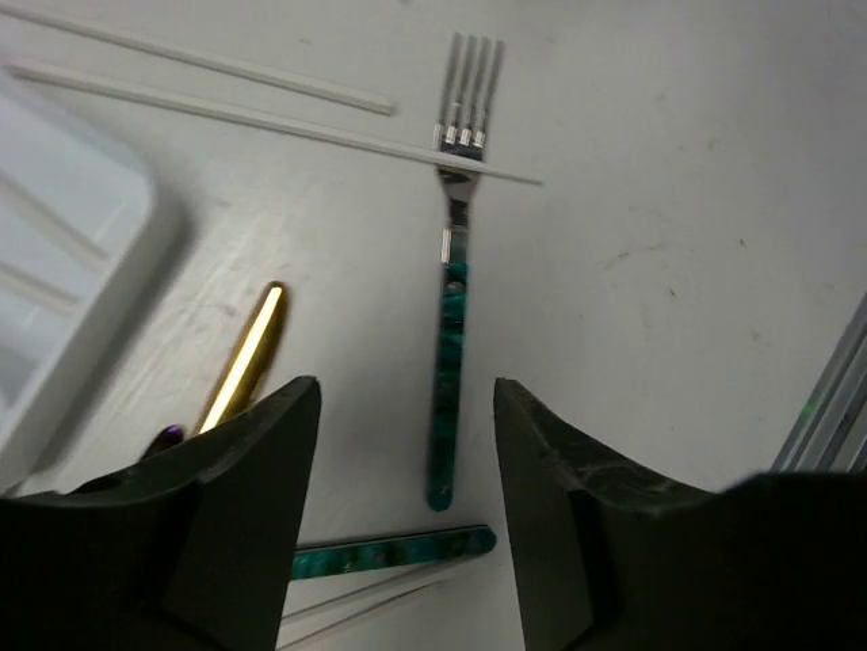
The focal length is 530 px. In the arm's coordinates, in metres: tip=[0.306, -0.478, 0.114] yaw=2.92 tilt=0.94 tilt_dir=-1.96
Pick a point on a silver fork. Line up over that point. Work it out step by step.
Silver fork: at (474, 67)
Spot straight below the gripper: (366, 373)
Gap right in the picture ≈ 0.050 m
Gap up in the picture ≈ 0.147 m
Picture right, in the arm's axes = (cos(yaw), sin(yaw)) = (cos(2.92), sin(2.92)) = (-0.976, 0.220)
Picture up, in the arm's axes = (-sin(yaw), cos(yaw)) = (-0.220, -0.976)
Move = gap right × picture right + gap up × picture up = 0.050 × (-0.976, 0.220) + 0.147 × (-0.220, -0.976) = (-0.081, -0.132) m
Target = tip + move = (0.306, -0.478) + (-0.081, -0.132) = (0.225, -0.610) m
Length of the move = √((-0.081)² + (-0.132)²) = 0.155 m
Lined up to begin with (within 0.02 m)? 0.155 ≥ 0.02, so no
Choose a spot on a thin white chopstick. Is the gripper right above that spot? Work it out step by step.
Thin white chopstick: at (305, 84)
Spot straight below the gripper: (366, 373)
Gap right in the picture ≈ -0.029 m
Gap up in the picture ≈ 0.130 m
Picture right, in the arm's axes = (cos(yaw), sin(yaw)) = (cos(2.92), sin(2.92)) = (-0.976, 0.220)
Picture up, in the arm's axes = (-sin(yaw), cos(yaw)) = (-0.220, -0.976)
Move = gap right × picture right + gap up × picture up = -0.029 × (-0.976, 0.220) + 0.130 × (-0.220, -0.976) = (0.000, -0.133) m
Target = tip + move = (0.306, -0.478) + (0.000, -0.133) = (0.306, -0.611) m
Length of the move = √(0.000² + (-0.133)²) = 0.133 m
Lined up (within 0.02 m)? 0.133 ≥ 0.02, so no
